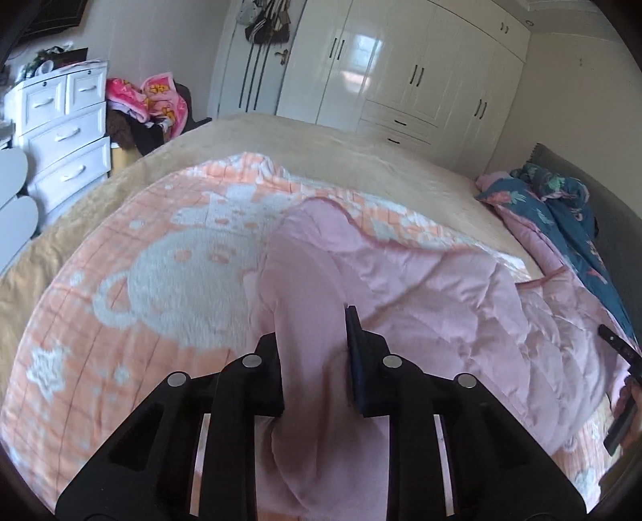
Pixel (421, 105) is how far from the camera, in inches? -> 76.9 inches
Pixel (230, 400) — depth, in inches? -> 2.3 inches
Give me the depth of pixel (246, 247). (Unit: inches) -> 13.4 inches
Compared with pixel (449, 96), is pixel (364, 209) closer to the camera? Yes or no? -> Yes
how far away is pixel (258, 99) from the camera in this shot
(Unit: inches) -> 94.7 inches
How far is pixel (142, 170) from me, looking through this camera, in inches? -> 16.9 inches
Let me check the distance from pixel (258, 99) to pixel (246, 247). (Unit: inches) -> 110.9 inches
